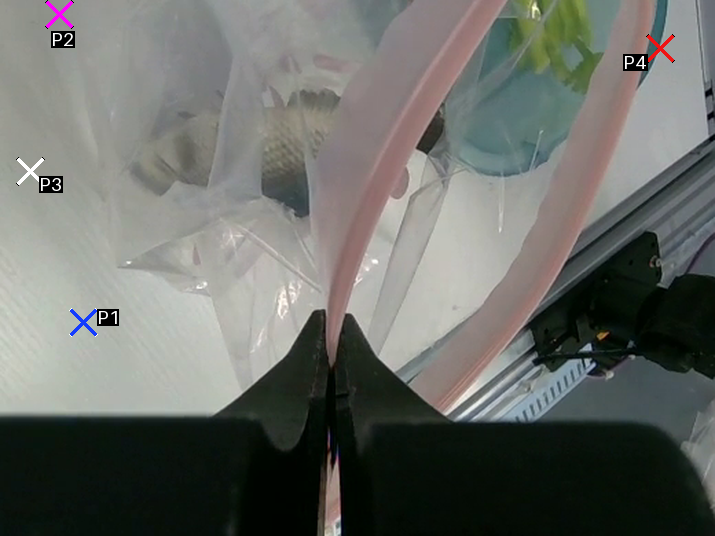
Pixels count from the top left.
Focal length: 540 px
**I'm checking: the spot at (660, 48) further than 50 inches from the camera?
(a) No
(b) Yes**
a

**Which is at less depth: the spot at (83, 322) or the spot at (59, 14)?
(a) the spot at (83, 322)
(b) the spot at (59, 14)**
b

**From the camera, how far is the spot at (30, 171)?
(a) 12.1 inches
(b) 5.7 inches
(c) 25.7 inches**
a

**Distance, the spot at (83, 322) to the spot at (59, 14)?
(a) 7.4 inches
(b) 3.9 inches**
a

